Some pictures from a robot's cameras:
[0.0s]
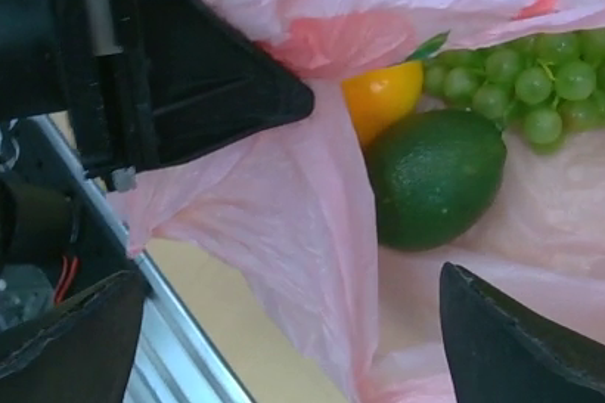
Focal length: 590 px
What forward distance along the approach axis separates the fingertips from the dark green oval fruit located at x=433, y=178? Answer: about 11.3 cm
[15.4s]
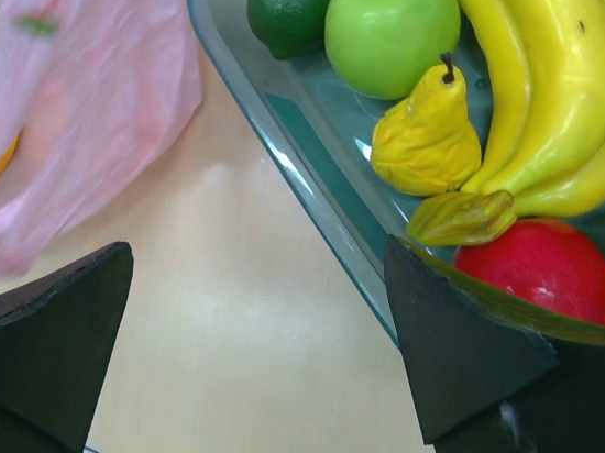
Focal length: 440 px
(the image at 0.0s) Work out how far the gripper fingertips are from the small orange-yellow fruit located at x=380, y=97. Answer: about 17.4 cm
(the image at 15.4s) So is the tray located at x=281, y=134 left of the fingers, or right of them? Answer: right
